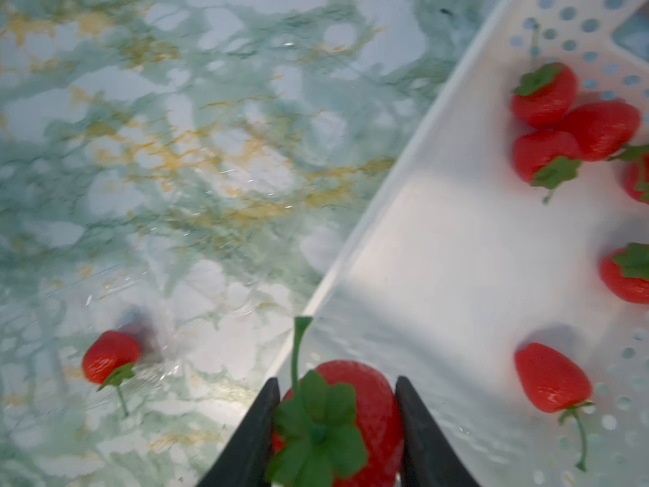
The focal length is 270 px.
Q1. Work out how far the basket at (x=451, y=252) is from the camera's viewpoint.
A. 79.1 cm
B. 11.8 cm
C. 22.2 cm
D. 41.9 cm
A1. C

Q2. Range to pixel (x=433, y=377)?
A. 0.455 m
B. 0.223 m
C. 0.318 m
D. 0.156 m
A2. B

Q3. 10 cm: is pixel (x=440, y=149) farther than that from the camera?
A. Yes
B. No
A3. A

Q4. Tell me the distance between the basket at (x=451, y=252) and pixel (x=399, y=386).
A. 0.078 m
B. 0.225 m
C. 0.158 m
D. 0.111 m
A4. C

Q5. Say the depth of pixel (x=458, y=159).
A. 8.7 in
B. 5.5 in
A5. A

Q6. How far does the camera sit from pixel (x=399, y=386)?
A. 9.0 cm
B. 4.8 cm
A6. A

